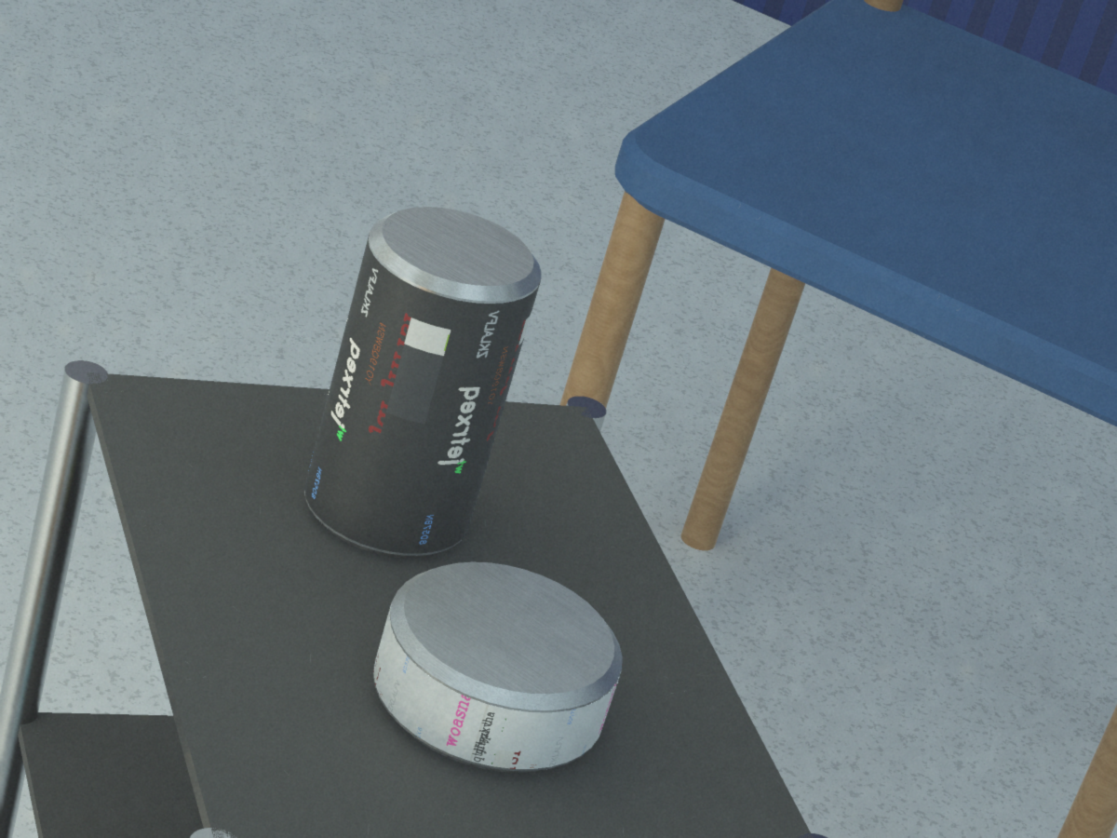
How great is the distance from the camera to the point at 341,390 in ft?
3.467

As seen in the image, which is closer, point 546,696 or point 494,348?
point 546,696

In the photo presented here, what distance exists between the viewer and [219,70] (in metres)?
2.683

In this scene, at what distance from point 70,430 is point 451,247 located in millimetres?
199

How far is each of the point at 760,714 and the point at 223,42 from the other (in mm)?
1049

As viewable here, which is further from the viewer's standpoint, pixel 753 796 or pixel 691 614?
pixel 691 614

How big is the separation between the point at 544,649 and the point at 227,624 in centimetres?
11.7

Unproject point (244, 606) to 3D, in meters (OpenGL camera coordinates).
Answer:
(-0.115, -0.068, -1.026)

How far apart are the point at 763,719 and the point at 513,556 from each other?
0.925 m

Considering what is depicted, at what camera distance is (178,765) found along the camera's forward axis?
1.218 metres

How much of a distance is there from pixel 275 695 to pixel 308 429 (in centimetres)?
18.1

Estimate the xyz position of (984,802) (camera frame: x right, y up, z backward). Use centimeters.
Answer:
(30.0, -27.0, -198.0)

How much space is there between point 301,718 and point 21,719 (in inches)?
10.84

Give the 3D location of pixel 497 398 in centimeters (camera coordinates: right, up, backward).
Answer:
(-2.3, 0.8, -105.5)

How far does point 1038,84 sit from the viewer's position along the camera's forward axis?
1898 millimetres

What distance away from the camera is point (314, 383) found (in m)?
2.233

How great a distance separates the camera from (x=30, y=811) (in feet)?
5.617

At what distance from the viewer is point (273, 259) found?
239.0cm

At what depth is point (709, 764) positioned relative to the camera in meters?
1.017

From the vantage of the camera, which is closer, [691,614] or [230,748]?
[230,748]

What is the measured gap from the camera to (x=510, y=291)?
102.6 cm
